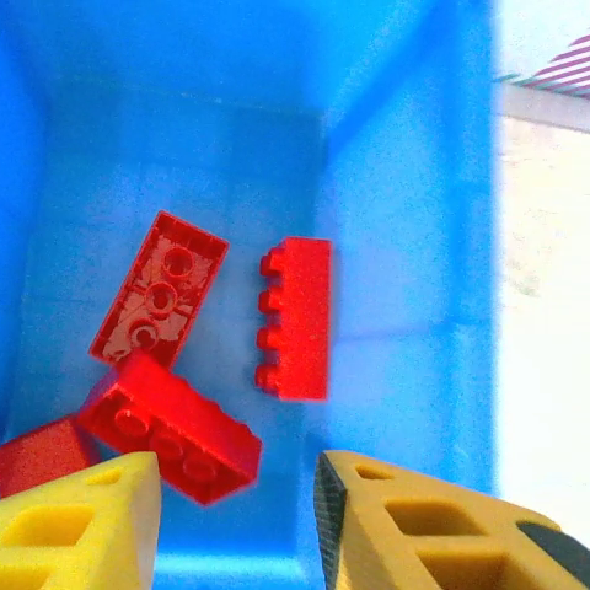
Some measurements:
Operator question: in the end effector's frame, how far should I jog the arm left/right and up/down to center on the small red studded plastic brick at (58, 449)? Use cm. 6.2 centimetres to the left, 5.0 centimetres down.
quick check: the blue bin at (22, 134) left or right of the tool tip Left.
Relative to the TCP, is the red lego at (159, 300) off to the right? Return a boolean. False
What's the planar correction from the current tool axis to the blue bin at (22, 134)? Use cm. 8.2 centimetres to the left, 4.7 centimetres up.
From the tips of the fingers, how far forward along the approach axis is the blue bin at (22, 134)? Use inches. 4.9 inches.
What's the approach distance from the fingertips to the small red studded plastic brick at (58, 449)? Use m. 0.059 metres.
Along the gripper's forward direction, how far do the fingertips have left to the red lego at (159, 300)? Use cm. 10.2 centimetres.
